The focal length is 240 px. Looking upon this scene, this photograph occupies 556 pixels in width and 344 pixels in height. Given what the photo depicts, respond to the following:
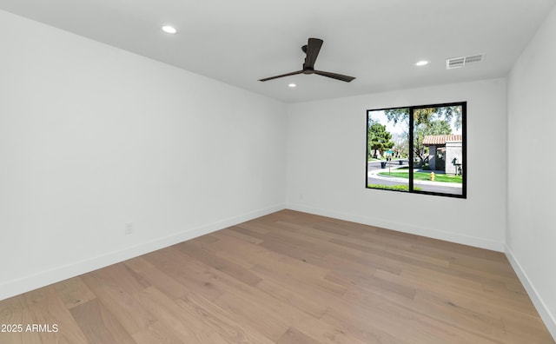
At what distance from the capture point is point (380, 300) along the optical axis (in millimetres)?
2174

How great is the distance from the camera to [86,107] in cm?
250

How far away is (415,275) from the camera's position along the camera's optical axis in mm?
2617

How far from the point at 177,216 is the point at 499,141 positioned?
4.70 meters

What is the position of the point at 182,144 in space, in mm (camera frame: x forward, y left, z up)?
(3416, 1385, 395)

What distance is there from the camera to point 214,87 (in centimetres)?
379

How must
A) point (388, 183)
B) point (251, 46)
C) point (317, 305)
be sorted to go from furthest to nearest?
point (388, 183)
point (251, 46)
point (317, 305)

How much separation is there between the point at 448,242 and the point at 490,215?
2.23 ft

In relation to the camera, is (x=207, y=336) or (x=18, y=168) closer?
(x=207, y=336)

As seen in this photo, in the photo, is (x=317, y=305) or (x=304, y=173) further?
(x=304, y=173)

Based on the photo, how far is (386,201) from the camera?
169 inches

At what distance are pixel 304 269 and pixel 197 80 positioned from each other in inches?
119

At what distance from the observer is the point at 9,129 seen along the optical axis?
2070 mm

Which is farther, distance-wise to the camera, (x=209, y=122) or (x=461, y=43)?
(x=209, y=122)

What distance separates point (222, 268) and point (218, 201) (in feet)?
4.84

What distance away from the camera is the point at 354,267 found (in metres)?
2.78

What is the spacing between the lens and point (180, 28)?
2.23 m

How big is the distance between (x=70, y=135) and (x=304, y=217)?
3.86 m

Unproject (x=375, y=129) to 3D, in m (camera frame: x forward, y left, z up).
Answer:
(4.47, -1.85, 0.80)

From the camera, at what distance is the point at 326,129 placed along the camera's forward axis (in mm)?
4965

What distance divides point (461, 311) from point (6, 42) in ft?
14.9

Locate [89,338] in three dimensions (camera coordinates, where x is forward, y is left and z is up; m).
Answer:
(1.67, 1.33, -1.18)

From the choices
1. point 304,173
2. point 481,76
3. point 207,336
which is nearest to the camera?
point 207,336
